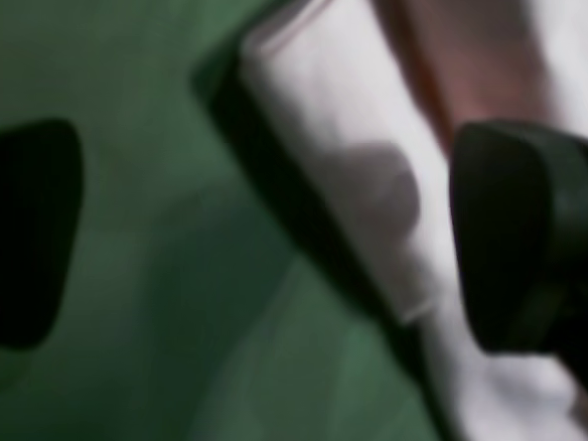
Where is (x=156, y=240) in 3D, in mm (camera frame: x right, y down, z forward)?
(-31, 4, 124)

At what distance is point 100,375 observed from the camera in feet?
0.409

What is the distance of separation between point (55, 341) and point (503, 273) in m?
0.093

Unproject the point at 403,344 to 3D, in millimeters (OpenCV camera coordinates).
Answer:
(32, 36, 164)

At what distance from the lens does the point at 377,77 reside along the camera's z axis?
127 millimetres

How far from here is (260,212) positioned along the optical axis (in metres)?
0.135

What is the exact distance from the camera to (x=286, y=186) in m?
0.136

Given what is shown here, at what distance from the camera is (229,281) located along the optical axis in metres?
0.134

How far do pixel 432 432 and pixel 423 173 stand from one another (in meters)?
0.089

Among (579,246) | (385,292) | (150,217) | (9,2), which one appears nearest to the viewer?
(579,246)

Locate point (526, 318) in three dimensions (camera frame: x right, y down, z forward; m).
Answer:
(0.031, 0.013, 0.076)

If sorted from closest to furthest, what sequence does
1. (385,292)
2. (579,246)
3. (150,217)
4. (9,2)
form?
(579,246), (9,2), (150,217), (385,292)

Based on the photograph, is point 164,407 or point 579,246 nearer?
point 579,246

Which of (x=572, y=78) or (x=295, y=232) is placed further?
(x=572, y=78)

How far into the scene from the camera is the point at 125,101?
0.115 metres

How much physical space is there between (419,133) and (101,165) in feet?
0.244

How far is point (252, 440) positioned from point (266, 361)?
0.022 m

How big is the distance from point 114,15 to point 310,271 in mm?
78

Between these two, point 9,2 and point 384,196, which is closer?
point 9,2

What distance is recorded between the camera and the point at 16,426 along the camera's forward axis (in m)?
0.118

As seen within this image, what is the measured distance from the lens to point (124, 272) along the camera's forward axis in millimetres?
122

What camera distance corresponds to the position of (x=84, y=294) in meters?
0.119

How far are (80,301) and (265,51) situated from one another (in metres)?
0.069
